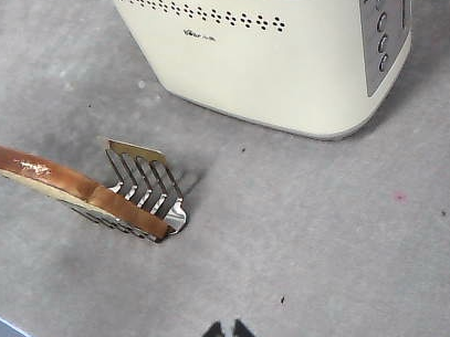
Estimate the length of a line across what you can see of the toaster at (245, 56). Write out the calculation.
True size: about 24.2 cm
Endpoints: (146, 56), (406, 56)
Apparent size = 406 - 146 = 260 px
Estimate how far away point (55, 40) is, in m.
0.673
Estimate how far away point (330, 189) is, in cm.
44.7
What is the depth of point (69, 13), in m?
0.692
